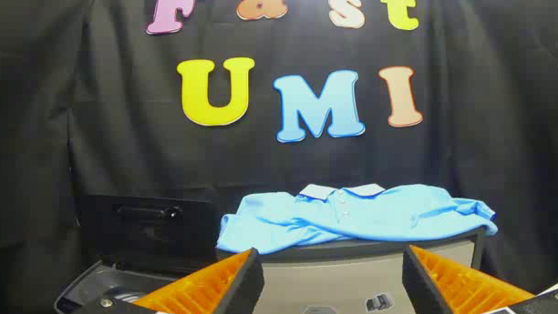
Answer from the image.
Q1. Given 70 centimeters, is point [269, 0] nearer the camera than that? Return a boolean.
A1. false

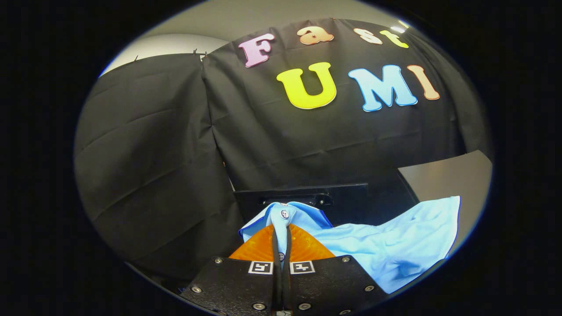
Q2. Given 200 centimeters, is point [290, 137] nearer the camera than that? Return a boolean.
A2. true

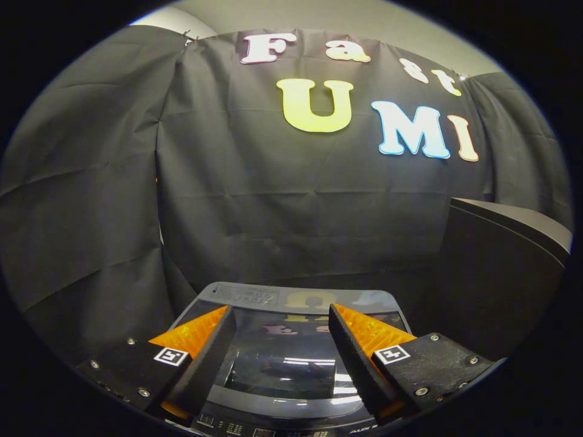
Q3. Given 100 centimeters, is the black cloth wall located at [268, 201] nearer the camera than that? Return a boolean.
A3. true

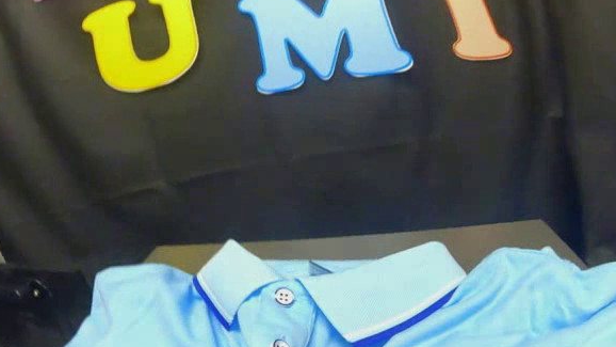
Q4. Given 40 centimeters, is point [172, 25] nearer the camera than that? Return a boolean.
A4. false

